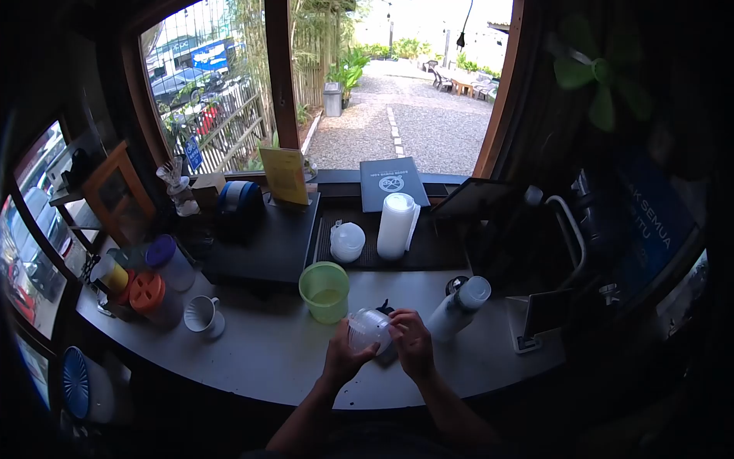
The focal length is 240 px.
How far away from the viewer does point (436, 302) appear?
698 millimetres

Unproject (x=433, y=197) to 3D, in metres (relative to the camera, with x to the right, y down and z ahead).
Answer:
(0.259, -0.123, 0.900)

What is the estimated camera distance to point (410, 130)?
3944mm

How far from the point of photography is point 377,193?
2.853ft

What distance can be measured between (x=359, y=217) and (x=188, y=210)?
700 mm

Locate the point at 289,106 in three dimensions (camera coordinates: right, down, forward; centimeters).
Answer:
(-26.0, -41.3, 69.5)

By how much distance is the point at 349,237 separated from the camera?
0.676 meters

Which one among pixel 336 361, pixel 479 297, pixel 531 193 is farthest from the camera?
pixel 531 193

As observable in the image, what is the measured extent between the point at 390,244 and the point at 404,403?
0.472 m

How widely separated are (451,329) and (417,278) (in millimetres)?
350

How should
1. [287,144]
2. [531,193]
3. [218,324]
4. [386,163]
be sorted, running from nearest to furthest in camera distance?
[218,324] → [531,193] → [287,144] → [386,163]

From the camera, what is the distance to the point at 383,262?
31.62 inches

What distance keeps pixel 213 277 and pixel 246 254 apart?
6.00 inches

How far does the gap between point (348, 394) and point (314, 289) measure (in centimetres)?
31.5

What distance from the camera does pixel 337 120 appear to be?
4038 millimetres

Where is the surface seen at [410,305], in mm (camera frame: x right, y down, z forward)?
(130, 226, 676)

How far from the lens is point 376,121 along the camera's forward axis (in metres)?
3.994

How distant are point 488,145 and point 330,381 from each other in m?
0.871

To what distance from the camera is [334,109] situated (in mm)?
3950

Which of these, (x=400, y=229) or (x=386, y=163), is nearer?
(x=400, y=229)

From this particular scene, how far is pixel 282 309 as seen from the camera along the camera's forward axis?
628mm

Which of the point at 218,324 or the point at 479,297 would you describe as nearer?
the point at 479,297
